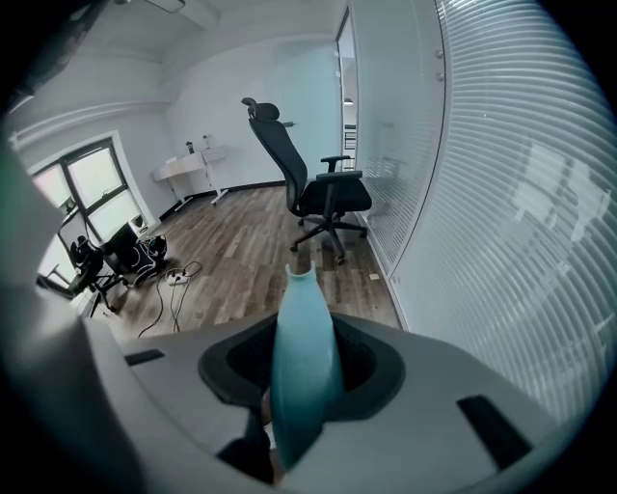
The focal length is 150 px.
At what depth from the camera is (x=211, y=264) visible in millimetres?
1167

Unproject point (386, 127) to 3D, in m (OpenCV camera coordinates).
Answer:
(0.506, -0.750, 0.729)

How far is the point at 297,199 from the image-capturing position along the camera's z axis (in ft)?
2.974

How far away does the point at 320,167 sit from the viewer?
2382 millimetres

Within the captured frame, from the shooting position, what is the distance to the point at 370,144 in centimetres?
100.8

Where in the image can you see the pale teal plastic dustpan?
[301, 338]

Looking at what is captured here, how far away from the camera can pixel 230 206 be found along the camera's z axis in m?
2.110

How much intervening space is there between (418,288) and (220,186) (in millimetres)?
3364

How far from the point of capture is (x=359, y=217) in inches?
59.26

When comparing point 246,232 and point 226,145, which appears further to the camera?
point 226,145

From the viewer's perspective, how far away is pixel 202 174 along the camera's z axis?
2400 mm

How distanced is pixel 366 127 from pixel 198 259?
198.8cm

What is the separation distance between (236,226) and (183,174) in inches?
88.73

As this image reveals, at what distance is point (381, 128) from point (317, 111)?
1.629 meters

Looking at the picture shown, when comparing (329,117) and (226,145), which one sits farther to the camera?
(226,145)

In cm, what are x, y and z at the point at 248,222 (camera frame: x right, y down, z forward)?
(-74.0, -25.1, 169.1)

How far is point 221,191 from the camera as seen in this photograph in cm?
263.6
